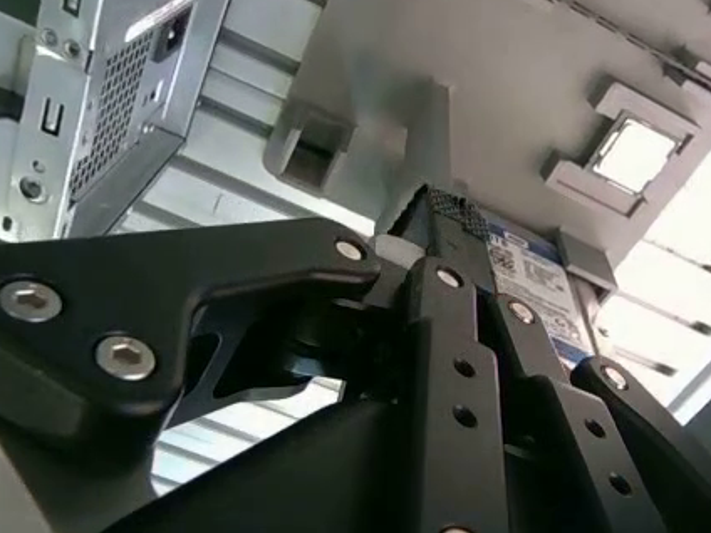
**Compute the depth of the spot at column 170, row 222 in camera coordinates.**
41.5 cm

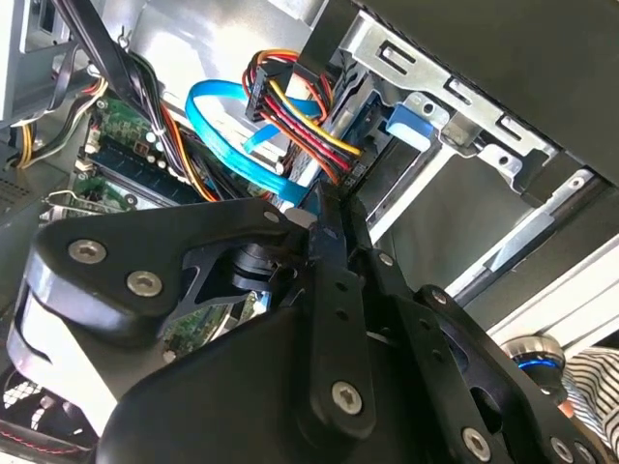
**Compute the depth of the spot at column 167, row 226 in camera coordinates.**
9.1 cm

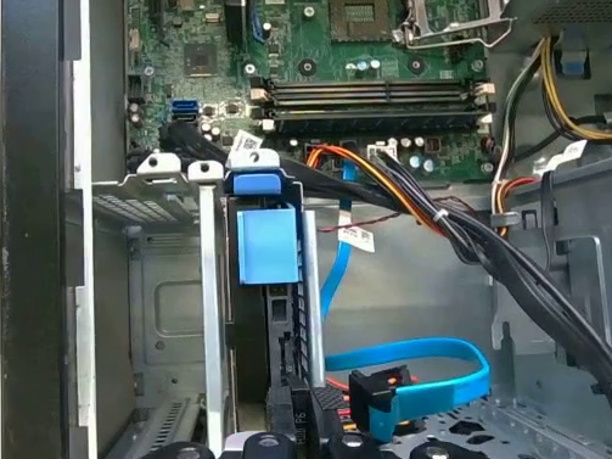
**Compute the depth of the spot at column 195, row 7 in camera coordinates.**
31.7 cm

